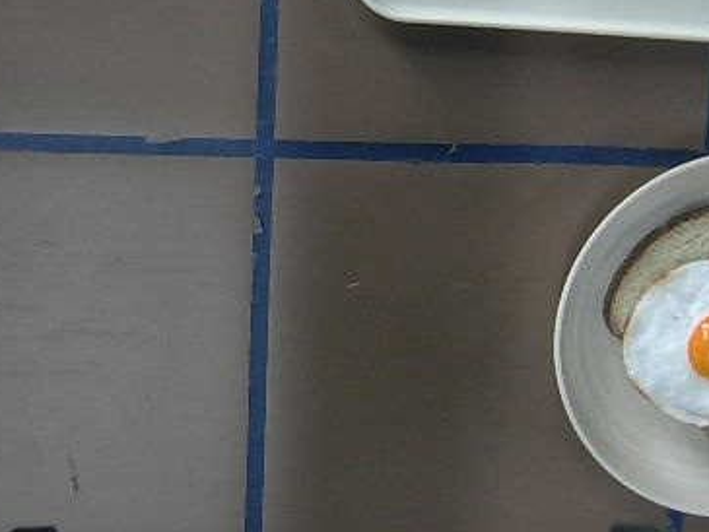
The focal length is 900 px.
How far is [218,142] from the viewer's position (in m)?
0.477

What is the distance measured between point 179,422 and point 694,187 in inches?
11.98

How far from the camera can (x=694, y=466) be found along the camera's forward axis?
52.3cm

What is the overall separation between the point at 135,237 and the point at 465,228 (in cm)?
18.0

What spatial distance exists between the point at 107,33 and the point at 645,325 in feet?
1.054

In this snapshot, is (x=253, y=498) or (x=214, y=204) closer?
(x=214, y=204)

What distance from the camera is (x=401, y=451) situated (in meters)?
0.520

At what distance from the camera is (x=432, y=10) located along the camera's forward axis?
0.471m

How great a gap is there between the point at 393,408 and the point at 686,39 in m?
0.250

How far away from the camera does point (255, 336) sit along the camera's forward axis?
500mm

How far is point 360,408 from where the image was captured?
0.513m

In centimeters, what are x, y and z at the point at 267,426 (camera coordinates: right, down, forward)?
(-5.0, 9.0, 51.0)

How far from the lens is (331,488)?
1.707 feet

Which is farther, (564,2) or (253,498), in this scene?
(253,498)

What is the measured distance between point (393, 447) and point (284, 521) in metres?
0.076

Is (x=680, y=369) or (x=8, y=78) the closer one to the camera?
(x=8, y=78)

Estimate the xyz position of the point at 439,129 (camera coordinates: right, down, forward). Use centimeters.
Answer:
(4.5, -7.4, 48.8)

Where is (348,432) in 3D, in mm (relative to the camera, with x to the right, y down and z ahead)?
(-4, 93, 515)

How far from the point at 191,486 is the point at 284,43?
253 mm

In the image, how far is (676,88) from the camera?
497 mm

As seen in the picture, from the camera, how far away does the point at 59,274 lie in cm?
48.2
